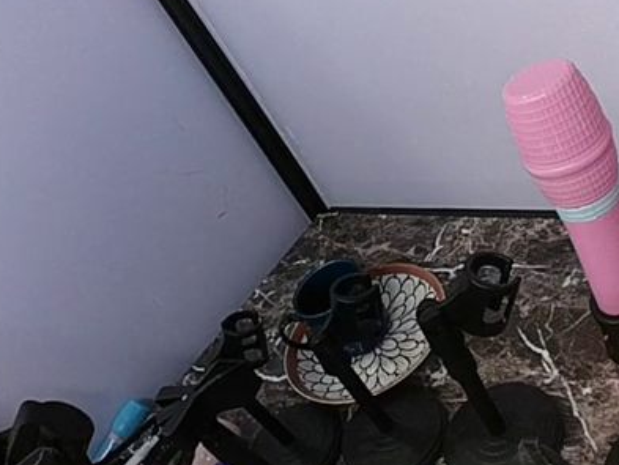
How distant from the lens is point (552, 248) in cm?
58.9

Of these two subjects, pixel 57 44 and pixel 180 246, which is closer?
pixel 57 44

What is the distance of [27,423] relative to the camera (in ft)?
1.31

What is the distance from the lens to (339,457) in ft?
1.73

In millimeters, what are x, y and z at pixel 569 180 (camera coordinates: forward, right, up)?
(216, 113, 22)

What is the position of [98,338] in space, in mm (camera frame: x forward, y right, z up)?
(753, -313, -159)

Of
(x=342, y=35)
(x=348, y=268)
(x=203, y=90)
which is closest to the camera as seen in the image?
(x=348, y=268)

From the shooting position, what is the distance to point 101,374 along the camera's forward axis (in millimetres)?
755

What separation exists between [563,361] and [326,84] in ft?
1.62

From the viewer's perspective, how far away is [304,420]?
57.2 cm

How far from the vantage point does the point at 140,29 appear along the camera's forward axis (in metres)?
0.77

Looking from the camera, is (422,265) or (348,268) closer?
(348,268)

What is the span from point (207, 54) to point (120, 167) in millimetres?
234

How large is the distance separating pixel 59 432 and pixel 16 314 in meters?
0.33

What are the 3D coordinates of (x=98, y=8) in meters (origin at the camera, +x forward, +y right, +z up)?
(0.724, -0.318, 0.337)

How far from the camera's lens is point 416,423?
49.2 cm

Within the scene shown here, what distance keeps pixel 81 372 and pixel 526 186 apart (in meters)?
0.68

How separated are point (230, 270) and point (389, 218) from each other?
28.2cm

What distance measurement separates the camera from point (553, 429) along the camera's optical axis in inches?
16.10

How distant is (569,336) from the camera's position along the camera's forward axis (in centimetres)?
48.8

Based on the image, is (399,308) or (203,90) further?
(203,90)

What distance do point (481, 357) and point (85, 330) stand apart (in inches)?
21.55

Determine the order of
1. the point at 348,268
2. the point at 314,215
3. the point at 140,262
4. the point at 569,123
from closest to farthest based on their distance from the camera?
the point at 569,123
the point at 348,268
the point at 140,262
the point at 314,215
